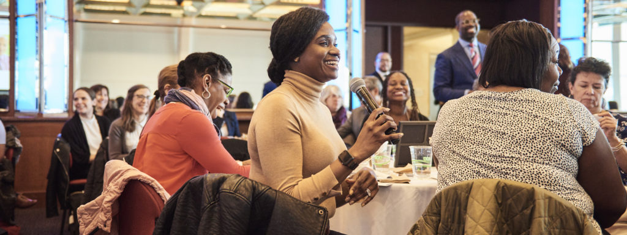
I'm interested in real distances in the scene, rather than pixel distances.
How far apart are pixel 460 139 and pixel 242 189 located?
2.35 ft

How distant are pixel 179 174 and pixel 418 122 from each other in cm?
144

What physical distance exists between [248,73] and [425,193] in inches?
361

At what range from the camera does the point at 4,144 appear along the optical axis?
4.39 m

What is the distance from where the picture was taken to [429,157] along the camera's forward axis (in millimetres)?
2541

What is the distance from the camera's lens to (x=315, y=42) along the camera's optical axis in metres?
1.64

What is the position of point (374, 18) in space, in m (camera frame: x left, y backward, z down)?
(-1.04, -9.25, -1.70)

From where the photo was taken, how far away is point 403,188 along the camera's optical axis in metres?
2.32

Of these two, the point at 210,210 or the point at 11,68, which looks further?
the point at 11,68

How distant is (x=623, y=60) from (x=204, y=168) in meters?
8.49

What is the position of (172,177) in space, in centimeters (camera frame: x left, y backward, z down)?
(59, -225, 25)

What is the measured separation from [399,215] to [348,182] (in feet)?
2.04

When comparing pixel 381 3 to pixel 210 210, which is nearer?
pixel 210 210

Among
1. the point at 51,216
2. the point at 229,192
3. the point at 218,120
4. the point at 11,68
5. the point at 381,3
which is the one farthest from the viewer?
the point at 381,3

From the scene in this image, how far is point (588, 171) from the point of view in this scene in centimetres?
155

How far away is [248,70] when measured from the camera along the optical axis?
36.8 feet

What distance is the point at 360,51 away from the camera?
7234 mm

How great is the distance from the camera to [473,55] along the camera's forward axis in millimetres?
4844

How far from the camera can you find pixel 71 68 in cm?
695

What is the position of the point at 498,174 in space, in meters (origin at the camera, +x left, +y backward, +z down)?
(-0.52, -1.53, 0.16)

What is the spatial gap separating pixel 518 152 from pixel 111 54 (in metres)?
10.4

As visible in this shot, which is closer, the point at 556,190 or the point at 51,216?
the point at 556,190

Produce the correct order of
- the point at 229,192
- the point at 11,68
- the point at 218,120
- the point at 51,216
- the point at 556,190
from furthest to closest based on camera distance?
the point at 11,68
the point at 218,120
the point at 51,216
the point at 556,190
the point at 229,192
